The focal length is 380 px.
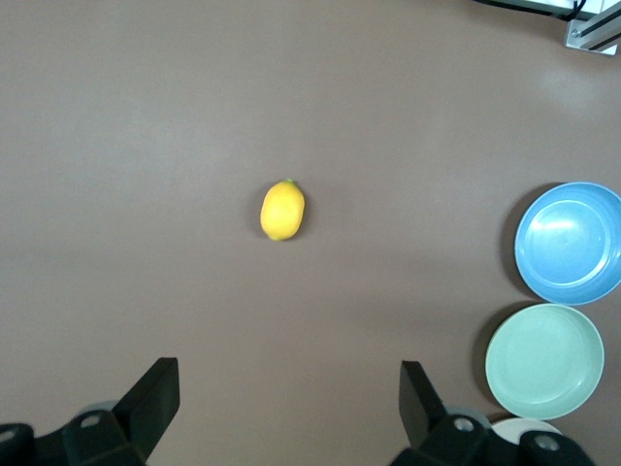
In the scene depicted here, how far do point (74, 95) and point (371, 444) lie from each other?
730 mm

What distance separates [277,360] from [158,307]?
208mm

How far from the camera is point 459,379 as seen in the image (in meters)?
0.630

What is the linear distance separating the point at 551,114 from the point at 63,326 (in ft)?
2.784

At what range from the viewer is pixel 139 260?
0.588 meters

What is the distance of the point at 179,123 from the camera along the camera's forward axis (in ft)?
1.875

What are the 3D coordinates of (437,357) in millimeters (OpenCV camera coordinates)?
(206, 201, 624)

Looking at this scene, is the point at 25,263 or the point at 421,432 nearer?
the point at 421,432

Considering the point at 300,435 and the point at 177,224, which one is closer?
the point at 177,224

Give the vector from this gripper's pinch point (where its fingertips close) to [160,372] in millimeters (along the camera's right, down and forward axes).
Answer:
(-45, -14, -29)

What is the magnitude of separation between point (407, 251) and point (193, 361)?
1.273 feet

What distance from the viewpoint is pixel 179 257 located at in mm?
591

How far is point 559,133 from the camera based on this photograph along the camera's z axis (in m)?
0.599

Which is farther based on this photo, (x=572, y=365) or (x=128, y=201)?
(x=572, y=365)

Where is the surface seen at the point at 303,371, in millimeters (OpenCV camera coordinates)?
(-17, 220, 616)

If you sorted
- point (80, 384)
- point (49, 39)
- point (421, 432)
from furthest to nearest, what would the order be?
point (80, 384) > point (49, 39) > point (421, 432)

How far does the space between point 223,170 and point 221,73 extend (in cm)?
14.6

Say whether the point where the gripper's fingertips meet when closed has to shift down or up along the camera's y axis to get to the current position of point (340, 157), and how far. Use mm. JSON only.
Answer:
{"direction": "up", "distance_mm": 186}

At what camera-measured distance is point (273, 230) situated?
21.32 inches

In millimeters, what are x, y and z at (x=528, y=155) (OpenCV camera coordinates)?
(345, -131, 600)

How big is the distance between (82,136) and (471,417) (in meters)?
0.640

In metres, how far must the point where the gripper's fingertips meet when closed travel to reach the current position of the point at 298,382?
0.486

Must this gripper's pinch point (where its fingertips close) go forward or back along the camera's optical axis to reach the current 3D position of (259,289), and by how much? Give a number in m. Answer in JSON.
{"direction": "forward", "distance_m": 0.437}

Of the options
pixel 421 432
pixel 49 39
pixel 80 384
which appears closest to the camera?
pixel 421 432

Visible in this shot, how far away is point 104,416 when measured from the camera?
107 mm

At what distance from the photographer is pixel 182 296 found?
59.6cm

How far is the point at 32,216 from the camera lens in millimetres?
575
